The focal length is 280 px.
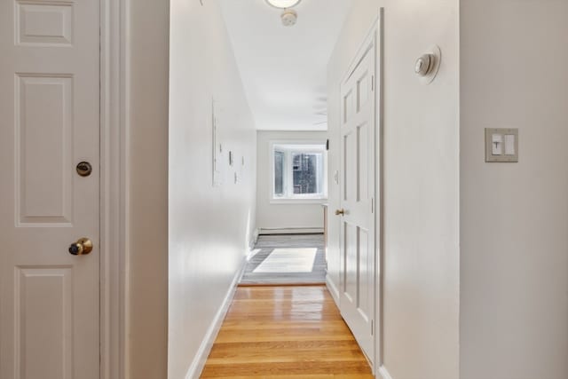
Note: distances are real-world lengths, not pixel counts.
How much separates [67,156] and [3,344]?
796 mm

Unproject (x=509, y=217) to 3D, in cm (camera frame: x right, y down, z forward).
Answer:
(75, 9, 95)

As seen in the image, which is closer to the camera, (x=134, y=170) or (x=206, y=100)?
(x=134, y=170)

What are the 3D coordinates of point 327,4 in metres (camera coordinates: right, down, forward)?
(0.33, -1.40, 2.15)

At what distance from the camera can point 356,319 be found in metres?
2.00

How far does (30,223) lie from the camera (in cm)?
114

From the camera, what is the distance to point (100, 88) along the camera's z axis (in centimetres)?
115

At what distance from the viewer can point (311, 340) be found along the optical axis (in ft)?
6.70

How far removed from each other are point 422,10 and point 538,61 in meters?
0.46

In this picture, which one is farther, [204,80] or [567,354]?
[204,80]

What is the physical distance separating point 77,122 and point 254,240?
4.57 metres

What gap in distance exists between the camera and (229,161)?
277 cm

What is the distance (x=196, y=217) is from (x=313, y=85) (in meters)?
2.89

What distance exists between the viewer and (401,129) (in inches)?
53.1

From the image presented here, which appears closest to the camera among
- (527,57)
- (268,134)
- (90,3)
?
(527,57)

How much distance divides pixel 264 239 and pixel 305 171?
2.00 meters

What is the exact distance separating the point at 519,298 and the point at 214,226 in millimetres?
1664

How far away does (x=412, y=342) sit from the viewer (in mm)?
1241

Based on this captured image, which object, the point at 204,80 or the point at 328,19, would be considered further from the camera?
the point at 328,19

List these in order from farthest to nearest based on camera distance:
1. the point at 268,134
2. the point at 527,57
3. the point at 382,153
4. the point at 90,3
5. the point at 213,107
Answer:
the point at 268,134, the point at 213,107, the point at 382,153, the point at 90,3, the point at 527,57

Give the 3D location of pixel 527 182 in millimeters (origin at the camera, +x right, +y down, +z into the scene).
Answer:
(816, -24, 949)

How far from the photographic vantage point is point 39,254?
1136 millimetres

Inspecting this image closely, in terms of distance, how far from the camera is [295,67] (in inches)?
128
